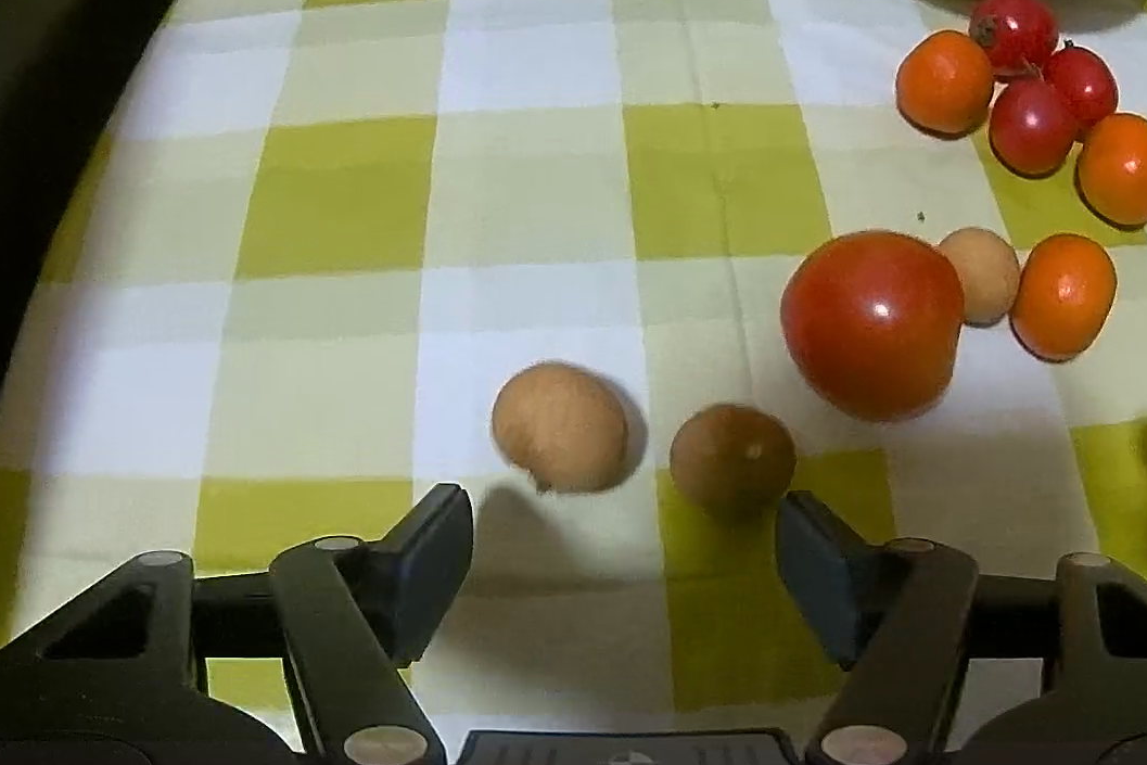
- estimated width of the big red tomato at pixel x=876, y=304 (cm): 4.0
